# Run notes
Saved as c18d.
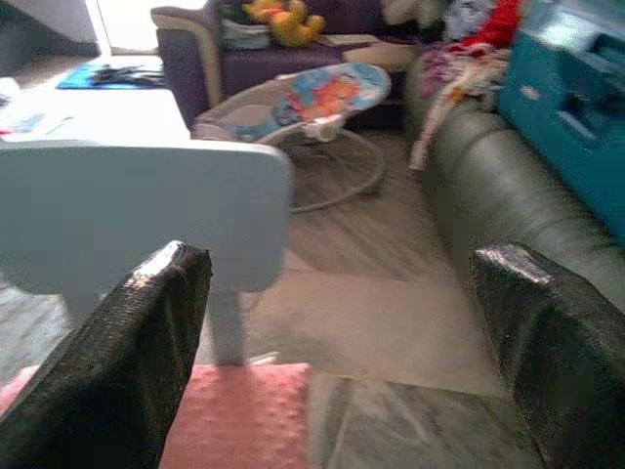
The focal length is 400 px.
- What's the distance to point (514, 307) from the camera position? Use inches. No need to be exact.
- 3 in
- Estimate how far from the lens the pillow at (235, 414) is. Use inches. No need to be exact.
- 19 in
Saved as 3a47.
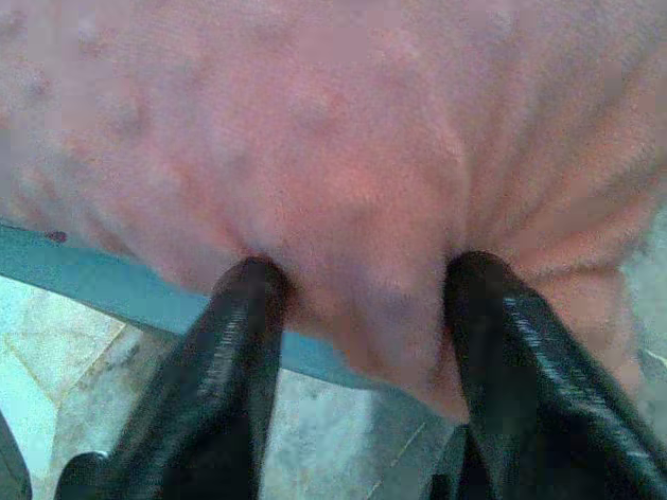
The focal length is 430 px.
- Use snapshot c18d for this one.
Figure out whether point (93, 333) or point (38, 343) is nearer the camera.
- Point (93, 333)
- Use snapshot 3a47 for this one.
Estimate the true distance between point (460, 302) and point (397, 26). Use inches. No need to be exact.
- 2 in
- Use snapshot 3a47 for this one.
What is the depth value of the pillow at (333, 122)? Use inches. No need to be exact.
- 3 in
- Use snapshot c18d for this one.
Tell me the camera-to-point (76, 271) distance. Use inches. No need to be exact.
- 19 in
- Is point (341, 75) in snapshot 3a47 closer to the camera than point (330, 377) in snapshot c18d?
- Yep
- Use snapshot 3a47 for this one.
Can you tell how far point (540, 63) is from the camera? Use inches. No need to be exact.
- 3 in
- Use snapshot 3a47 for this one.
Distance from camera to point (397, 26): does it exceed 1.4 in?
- Yep
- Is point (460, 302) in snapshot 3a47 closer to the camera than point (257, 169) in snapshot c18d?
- Yep
